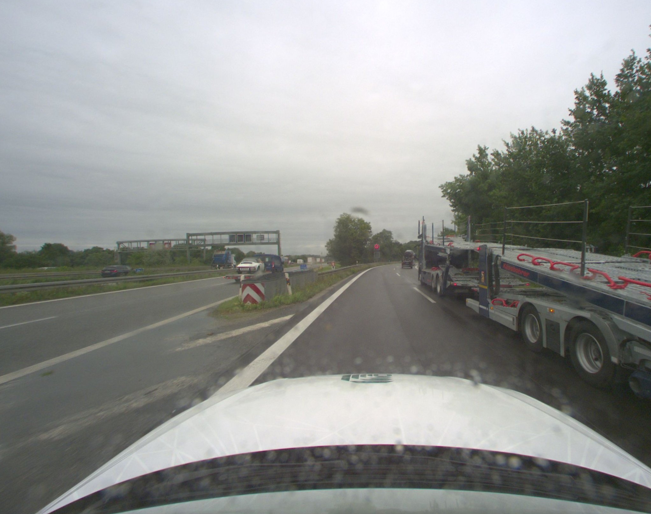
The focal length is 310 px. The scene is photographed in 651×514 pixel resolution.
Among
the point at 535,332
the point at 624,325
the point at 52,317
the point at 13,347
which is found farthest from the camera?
the point at 52,317

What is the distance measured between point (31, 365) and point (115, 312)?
5.56 metres

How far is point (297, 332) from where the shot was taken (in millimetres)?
6568

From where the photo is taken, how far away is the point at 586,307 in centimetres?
372

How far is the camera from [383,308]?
9527mm

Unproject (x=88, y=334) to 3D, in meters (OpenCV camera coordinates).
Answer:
(-5.22, 1.71, 7.63)

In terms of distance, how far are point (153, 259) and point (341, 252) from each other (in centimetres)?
3234

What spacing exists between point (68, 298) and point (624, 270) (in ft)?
65.7

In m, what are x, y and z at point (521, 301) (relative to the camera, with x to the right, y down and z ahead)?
(3.66, 0.82, 5.34)

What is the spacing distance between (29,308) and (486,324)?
603 inches

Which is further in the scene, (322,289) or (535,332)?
(322,289)

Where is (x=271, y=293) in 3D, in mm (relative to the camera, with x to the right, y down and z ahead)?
(-1768, 1204, 10791)

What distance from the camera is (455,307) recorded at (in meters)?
9.53

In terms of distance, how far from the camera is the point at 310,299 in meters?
12.1

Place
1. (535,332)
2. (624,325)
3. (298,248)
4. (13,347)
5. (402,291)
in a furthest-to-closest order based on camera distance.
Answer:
(298,248), (402,291), (13,347), (535,332), (624,325)

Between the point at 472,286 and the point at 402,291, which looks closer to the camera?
the point at 472,286

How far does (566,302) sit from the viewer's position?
4564 mm

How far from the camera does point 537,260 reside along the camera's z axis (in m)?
4.59

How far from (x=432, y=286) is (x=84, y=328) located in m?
11.8

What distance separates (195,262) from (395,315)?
7299 centimetres

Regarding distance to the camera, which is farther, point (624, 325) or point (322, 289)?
point (322, 289)

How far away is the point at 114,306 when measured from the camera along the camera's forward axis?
12.4 meters

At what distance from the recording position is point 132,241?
8573cm
